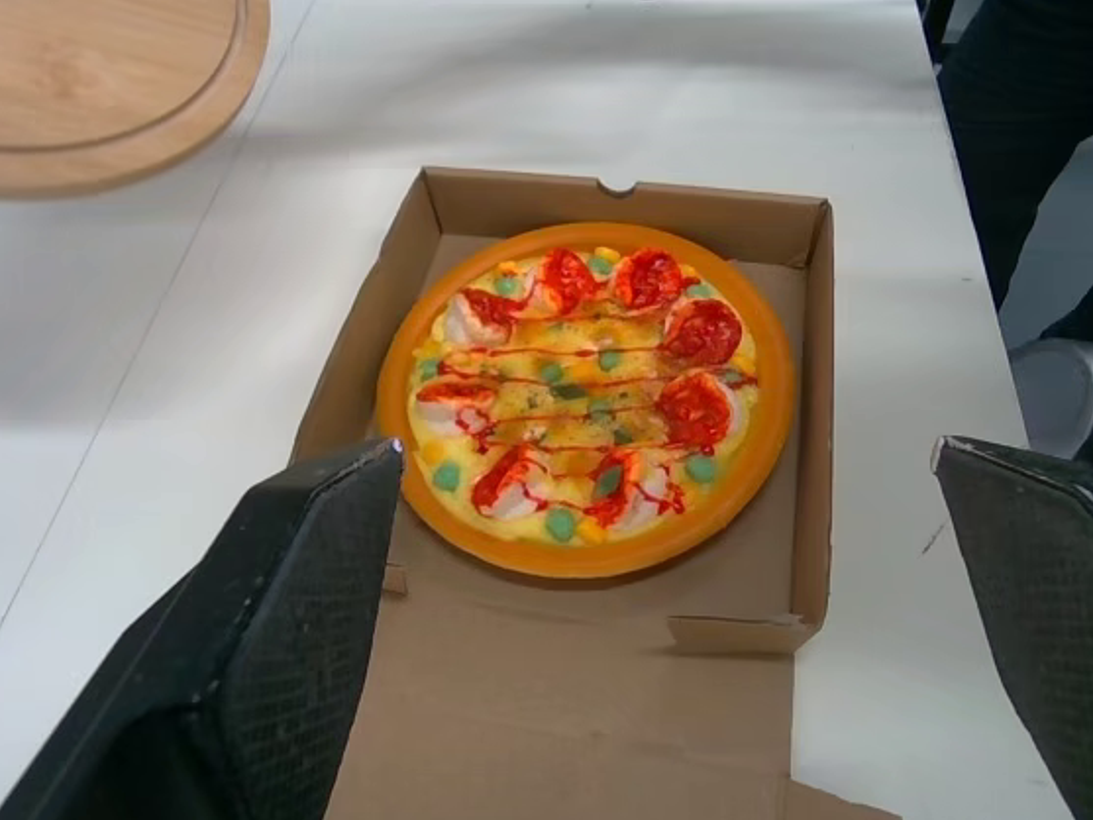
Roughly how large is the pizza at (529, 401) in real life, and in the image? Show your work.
True span ≈ 16.3 cm
Edges: (377, 401), (791, 401)
Span in pixels = 791 - 377 = 414 px
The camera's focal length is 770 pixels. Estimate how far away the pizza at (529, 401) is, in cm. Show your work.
Distance from the camera = focal length × true span / span in pixels = 770 × 16.3 / 414 = 30.3 cm
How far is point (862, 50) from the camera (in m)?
0.45
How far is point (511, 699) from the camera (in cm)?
26.6
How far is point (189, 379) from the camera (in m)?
0.36
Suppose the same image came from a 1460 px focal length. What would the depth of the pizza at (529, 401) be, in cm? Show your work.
Distance from the camera = focal length × true span / span in pixels = 1460 × 16.3 / 414 = 57.5 cm
